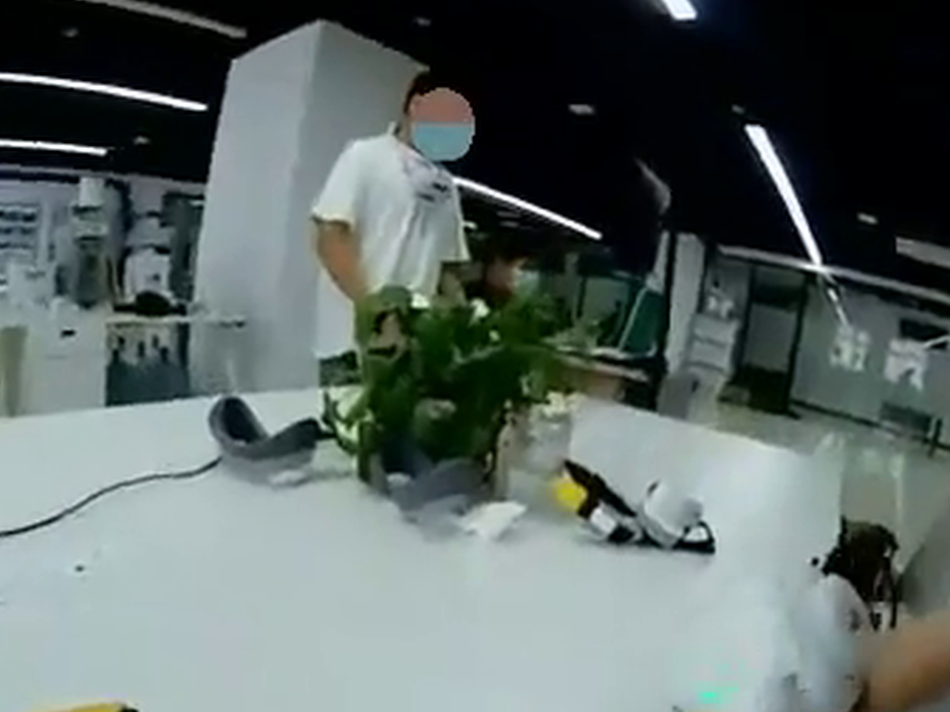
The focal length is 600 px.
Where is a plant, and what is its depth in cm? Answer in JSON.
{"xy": [453, 374], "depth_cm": 76.1}
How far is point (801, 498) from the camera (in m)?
1.039
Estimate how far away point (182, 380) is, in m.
3.264
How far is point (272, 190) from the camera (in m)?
2.798
